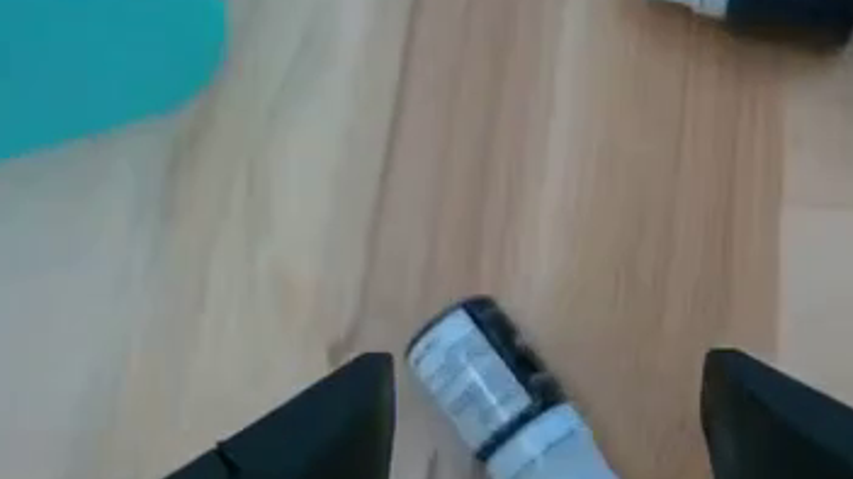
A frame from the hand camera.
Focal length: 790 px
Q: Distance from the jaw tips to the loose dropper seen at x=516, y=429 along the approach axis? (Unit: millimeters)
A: Roughly 9 mm
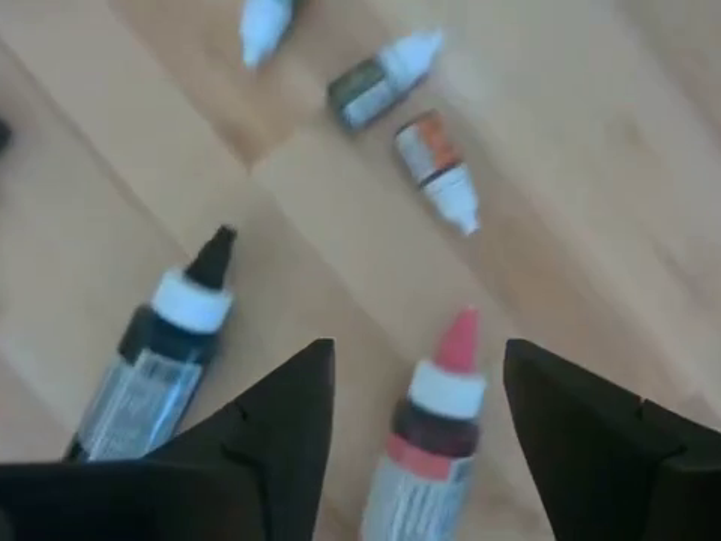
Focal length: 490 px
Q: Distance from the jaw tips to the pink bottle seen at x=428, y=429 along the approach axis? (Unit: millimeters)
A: Roughly 51 mm
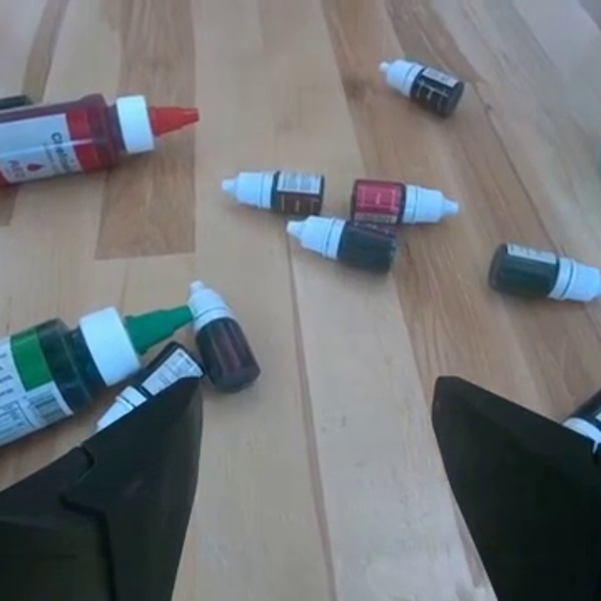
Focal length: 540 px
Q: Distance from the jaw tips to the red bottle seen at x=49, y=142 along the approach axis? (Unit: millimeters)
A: Roughly 173 mm
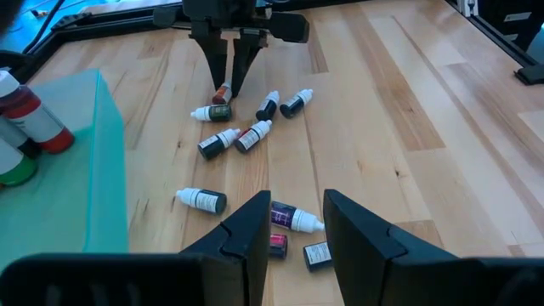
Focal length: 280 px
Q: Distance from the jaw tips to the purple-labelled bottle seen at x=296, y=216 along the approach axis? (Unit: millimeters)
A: Roughly 96 mm
